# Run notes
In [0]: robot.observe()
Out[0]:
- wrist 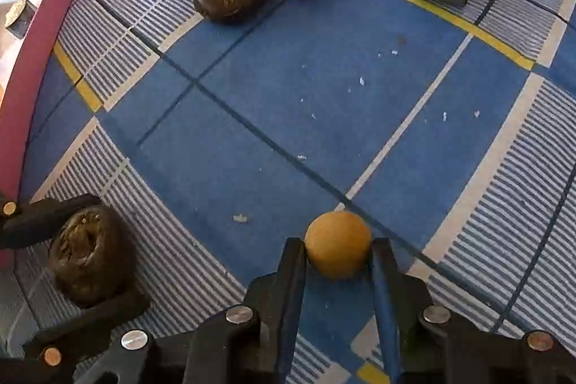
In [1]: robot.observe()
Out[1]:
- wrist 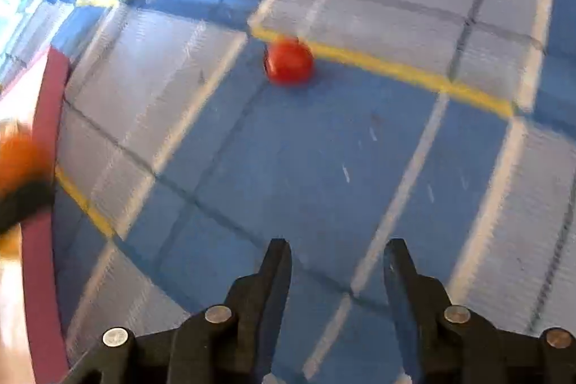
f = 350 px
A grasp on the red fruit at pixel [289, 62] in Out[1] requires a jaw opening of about 2.7cm.
